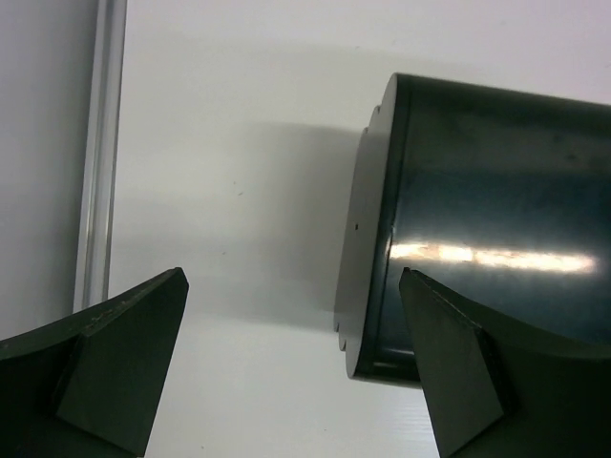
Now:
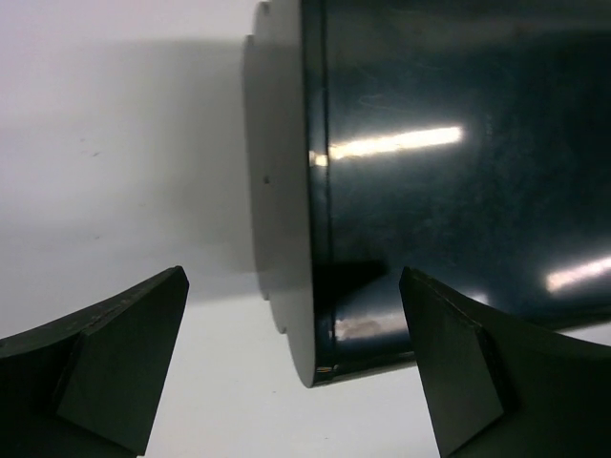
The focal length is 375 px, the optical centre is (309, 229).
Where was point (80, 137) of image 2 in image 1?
[235, 182]
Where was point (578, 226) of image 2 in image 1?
out of view
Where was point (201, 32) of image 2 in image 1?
[334, 124]
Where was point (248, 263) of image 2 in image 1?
[329, 304]
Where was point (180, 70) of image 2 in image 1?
[313, 147]
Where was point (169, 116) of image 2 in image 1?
[297, 178]
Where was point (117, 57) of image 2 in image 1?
[274, 134]
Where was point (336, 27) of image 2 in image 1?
[415, 128]
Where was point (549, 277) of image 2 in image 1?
hidden
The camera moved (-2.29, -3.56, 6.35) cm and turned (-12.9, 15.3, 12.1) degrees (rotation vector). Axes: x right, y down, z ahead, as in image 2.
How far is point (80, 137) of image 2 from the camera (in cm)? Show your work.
Same point in image 1: (235, 182)
Lens distortion: small
Without the rotation = (235, 182) rotated by (12.9, -15.3, -12.1) degrees = (95, 114)
Parallax in y = 114 − 137 = -23 px
Pixels from centre = 114 − 229 = -115 px
Depth = (focal length × move down − pixels from centre × move ahead) / parallax = (375 × (-3.56) − (-115) × 6.35) / (-23) = (-1335 − (-730.25)) / (-23) = -604.75 / (-23) = 26.3 cm
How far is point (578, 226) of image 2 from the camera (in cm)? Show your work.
Same point in image 1: out of view, so can't triangulate
Depth by eye ≈ 18.3 cm
